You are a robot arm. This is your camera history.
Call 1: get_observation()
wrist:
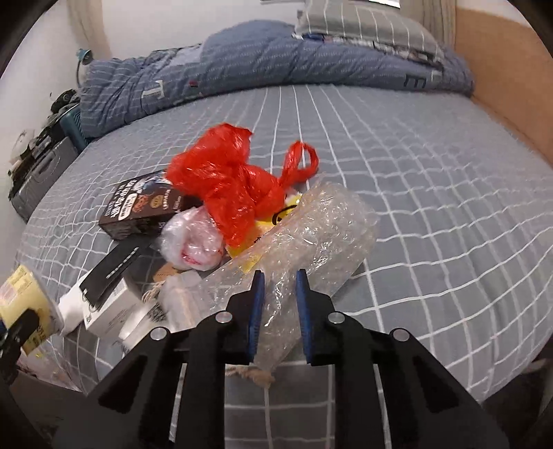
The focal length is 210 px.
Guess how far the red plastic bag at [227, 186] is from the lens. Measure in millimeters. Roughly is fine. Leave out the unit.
178
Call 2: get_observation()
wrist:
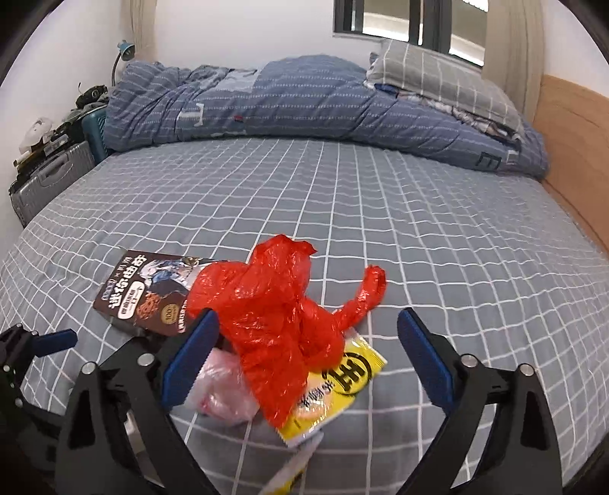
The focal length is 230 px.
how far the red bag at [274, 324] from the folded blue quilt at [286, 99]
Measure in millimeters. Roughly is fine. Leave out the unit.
709
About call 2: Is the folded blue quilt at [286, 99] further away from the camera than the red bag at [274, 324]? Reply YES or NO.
YES
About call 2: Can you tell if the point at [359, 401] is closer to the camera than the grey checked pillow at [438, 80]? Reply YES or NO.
YES
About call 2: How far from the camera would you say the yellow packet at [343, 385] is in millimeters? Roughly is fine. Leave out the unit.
170
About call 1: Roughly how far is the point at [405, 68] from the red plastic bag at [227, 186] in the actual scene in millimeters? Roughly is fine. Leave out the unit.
902
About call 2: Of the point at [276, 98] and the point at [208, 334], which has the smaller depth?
point at [208, 334]
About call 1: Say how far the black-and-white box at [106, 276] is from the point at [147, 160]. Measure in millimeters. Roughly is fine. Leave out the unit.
348
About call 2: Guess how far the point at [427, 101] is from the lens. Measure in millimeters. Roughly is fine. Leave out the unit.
636
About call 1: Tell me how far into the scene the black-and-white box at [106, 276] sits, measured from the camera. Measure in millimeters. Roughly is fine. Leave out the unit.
161
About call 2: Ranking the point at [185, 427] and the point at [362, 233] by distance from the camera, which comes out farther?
point at [362, 233]
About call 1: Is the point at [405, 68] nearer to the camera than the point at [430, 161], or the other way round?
point at [430, 161]
